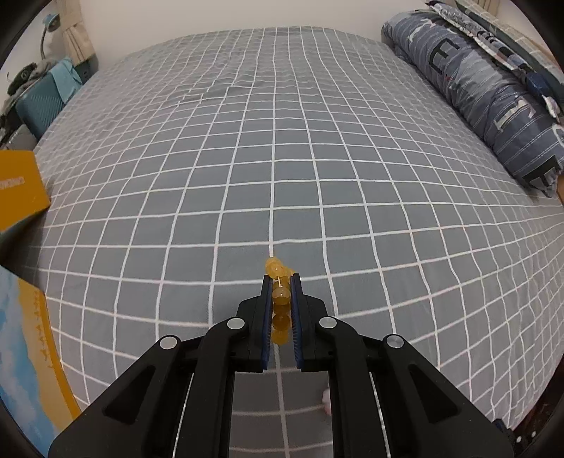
Which of these is closer to the viewer: pixel (x=249, y=74) or pixel (x=97, y=252)?
Answer: Pixel (x=97, y=252).
If you stretched a string from the grey sheet located at (x=282, y=158) straight to the bed located at (x=352, y=175), how long would it be in centimetres?
Answer: 8.9cm.
Say which is nearer to the lens: pixel (x=250, y=84) or the bed located at (x=352, y=175).
Answer: The bed located at (x=352, y=175).
From where this photo was taken, how far away is the grey sheet located at (x=282, y=158) in centimetres?
Answer: 25.7cm.
Quick one: depth of pixel (x=215, y=289) in centimetres?
Answer: 17.1cm.
closer one? pixel (x=439, y=136) / pixel (x=149, y=334)
Answer: Pixel (x=149, y=334).
the camera and pixel (x=207, y=112) less than 75cm apart?
Answer: Yes.
